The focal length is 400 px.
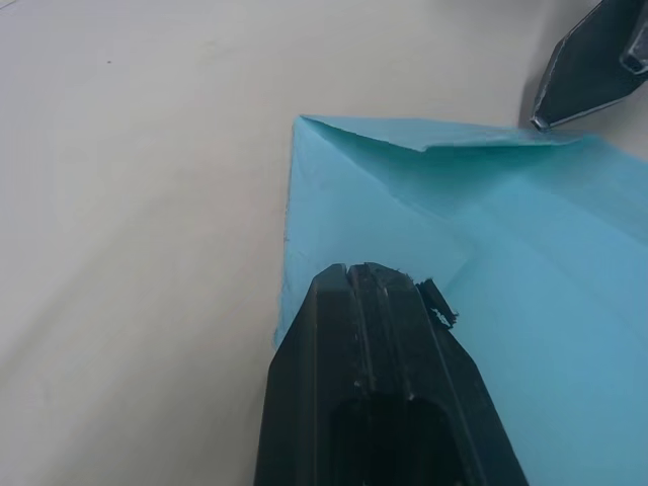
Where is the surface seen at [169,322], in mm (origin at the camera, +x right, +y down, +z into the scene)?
(-37, 19, 94)

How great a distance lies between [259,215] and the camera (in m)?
0.112

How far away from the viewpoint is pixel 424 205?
111mm

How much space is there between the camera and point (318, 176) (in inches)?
4.38

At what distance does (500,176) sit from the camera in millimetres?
117

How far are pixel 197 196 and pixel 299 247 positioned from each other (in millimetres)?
34

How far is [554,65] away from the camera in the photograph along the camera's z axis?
0.397ft

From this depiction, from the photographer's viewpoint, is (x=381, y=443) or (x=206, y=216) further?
(x=206, y=216)

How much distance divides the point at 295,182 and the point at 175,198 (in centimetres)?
3.4

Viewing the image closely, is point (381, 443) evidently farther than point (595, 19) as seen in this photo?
No

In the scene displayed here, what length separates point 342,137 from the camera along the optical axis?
11.7 cm

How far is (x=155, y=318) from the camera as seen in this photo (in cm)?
9.5

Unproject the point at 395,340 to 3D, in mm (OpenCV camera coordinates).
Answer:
(11, 15, 62)

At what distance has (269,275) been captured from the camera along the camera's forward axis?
0.340 feet

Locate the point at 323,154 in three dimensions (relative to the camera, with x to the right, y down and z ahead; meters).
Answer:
(0.000, -0.025, 0.114)

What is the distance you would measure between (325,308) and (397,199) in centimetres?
5.2

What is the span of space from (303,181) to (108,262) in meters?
0.055

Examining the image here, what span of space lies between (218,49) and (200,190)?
6.4cm

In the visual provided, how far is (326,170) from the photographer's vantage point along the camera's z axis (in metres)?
0.112

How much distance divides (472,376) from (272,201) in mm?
73

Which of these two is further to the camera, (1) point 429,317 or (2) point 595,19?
(2) point 595,19
